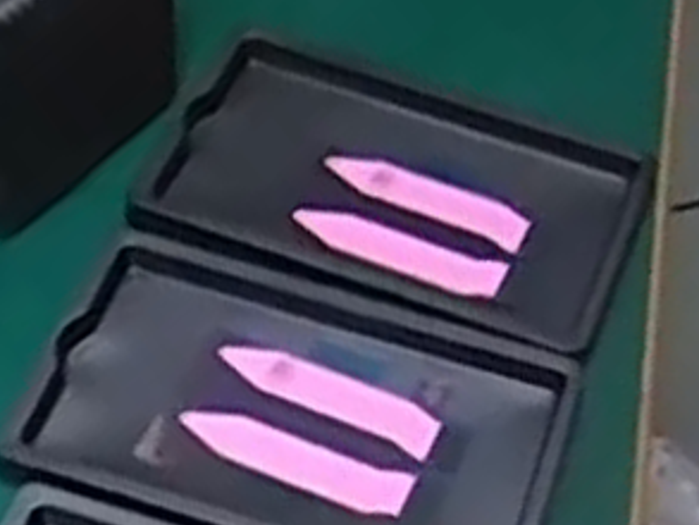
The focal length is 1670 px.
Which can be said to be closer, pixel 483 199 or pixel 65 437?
pixel 65 437

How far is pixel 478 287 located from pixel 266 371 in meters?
0.08

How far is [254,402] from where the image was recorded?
518mm

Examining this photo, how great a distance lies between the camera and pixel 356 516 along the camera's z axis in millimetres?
494

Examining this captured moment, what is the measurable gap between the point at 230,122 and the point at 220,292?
0.235ft

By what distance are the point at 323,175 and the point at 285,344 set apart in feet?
0.24

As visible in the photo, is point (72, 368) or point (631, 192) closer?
point (72, 368)

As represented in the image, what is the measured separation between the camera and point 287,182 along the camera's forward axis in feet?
1.89

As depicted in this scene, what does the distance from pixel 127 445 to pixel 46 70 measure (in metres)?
0.12

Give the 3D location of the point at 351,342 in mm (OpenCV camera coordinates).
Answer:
(1, 26, 535)

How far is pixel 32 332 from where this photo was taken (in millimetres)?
519

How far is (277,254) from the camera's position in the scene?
0.56 m

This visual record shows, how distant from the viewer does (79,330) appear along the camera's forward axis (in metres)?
0.52

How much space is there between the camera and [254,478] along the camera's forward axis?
0.50 metres

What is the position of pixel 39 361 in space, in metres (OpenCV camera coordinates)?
(-0.094, 0.030, 0.508)

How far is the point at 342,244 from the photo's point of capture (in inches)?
22.12

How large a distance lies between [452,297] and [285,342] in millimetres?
57

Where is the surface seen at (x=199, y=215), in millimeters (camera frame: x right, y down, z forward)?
(-50, -16, 558)

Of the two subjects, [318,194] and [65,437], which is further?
[318,194]

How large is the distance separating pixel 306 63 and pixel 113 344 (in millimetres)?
136

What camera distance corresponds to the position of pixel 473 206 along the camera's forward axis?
1.866 ft
